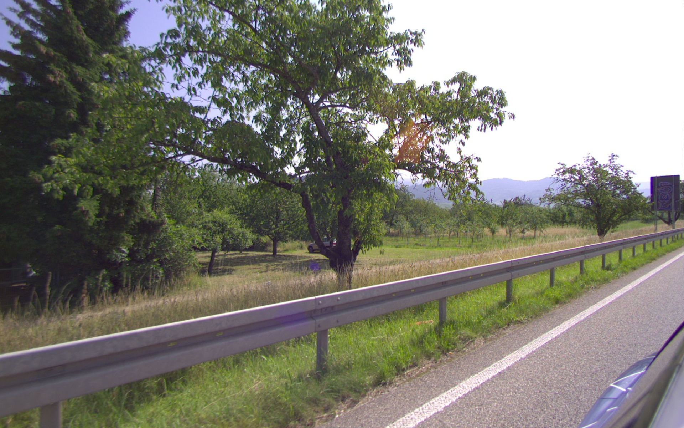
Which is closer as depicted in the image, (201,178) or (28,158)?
(201,178)

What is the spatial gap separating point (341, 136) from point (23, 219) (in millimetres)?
13387

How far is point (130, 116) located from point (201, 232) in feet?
50.0

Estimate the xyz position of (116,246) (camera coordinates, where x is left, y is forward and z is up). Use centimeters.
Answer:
(896, 1436, -142)

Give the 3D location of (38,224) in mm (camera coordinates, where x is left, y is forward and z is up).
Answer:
(13580, 16060, -653)

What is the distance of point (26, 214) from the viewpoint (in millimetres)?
12686

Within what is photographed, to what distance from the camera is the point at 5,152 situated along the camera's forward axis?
494 inches

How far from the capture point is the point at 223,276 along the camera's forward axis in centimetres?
1958

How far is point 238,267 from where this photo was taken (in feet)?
76.5

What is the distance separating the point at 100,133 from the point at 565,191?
3283cm

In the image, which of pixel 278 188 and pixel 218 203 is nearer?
pixel 278 188

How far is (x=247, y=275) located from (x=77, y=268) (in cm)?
783

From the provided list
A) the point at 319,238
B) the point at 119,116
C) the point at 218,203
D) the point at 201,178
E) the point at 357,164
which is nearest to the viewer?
the point at 119,116

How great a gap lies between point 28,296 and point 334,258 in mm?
14590

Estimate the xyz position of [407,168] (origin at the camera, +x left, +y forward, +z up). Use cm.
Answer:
(-201, 1012, 113)

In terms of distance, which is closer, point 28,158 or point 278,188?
point 278,188

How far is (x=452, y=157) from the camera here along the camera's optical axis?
410 inches

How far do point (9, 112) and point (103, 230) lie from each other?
513cm

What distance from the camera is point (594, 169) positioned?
27032 mm

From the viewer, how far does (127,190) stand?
13960mm

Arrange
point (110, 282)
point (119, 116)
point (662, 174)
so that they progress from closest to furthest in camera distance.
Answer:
point (119, 116), point (110, 282), point (662, 174)

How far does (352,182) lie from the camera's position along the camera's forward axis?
24.2ft

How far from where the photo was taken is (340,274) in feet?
66.0
